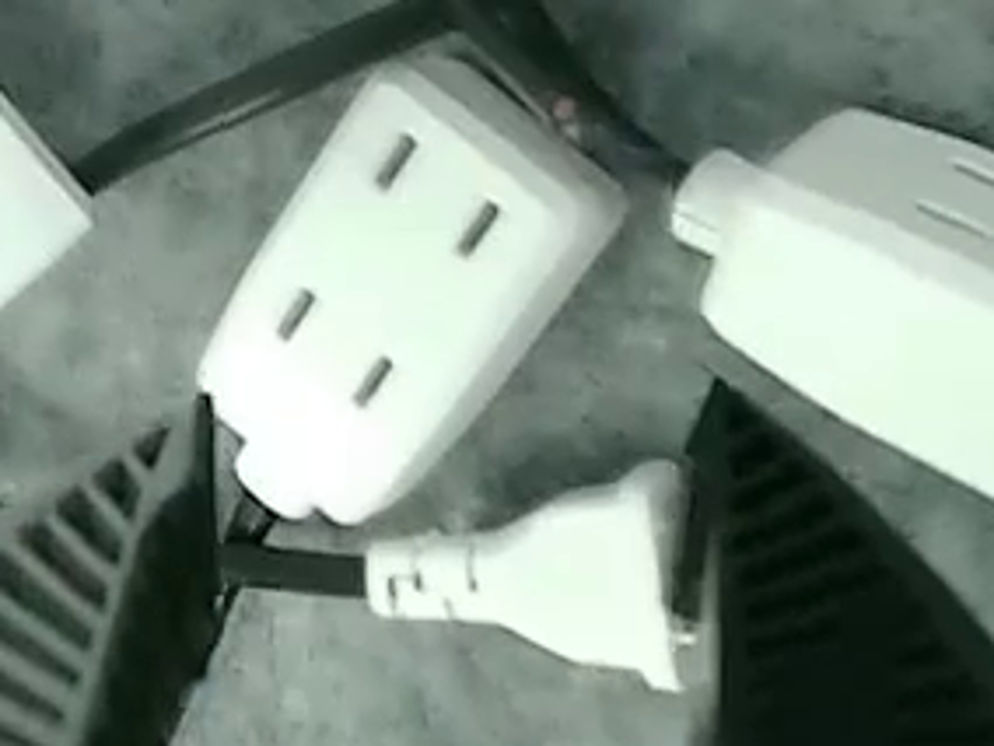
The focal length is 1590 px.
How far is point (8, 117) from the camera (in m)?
0.19
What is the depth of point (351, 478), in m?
0.18
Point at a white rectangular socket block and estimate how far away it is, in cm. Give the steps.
Pixel: (442, 222)
Edges: (251, 489), (524, 111)
Span in the image = sqrt((524 - 251)^2 + (489 - 111)^2) = 466 px
True span ≈ 5.4 cm
Distance = focal length * true span / span in the image = 1590 * 5.4 / 466 = 18.4 cm
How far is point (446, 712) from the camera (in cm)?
18.8
